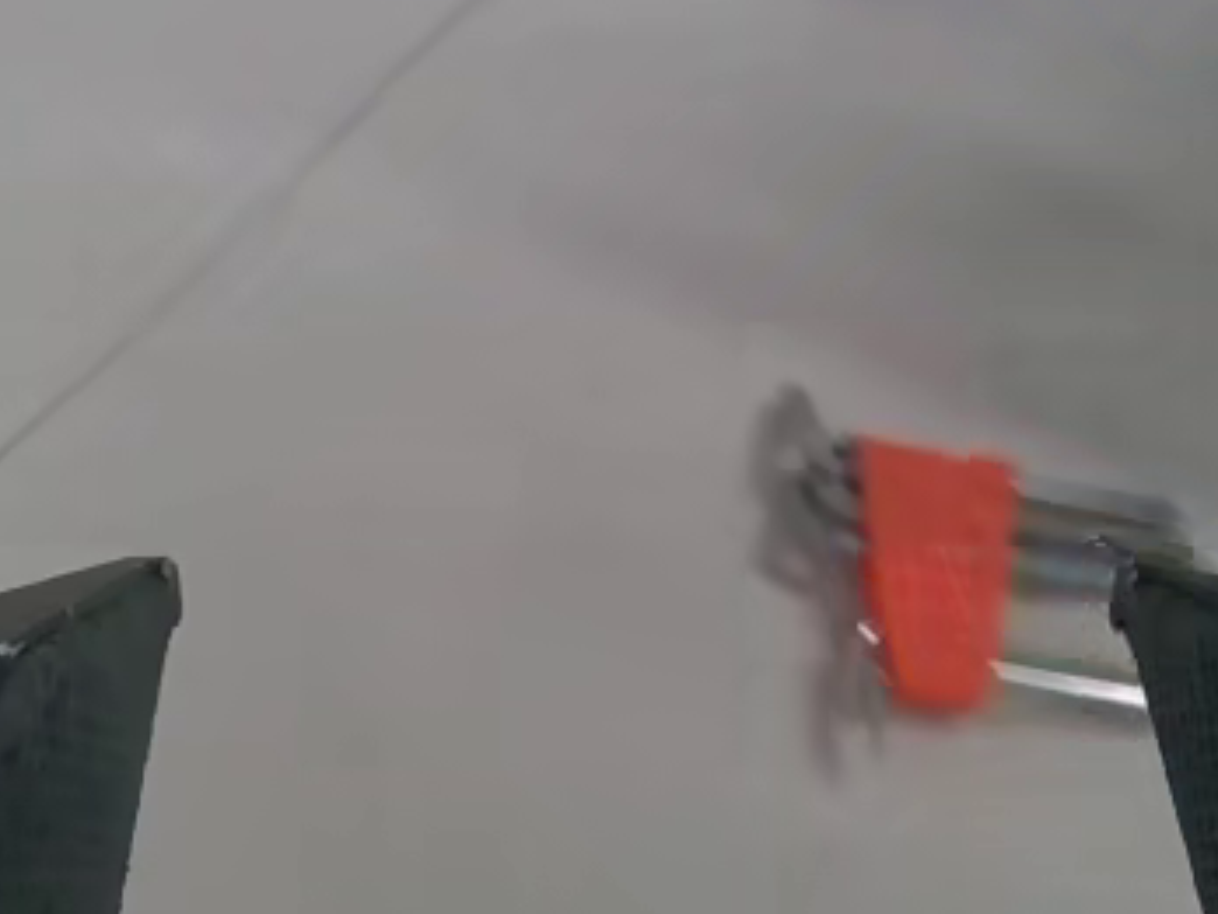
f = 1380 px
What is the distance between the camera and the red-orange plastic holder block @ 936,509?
229 millimetres
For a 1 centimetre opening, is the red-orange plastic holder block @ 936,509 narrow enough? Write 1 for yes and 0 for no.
0
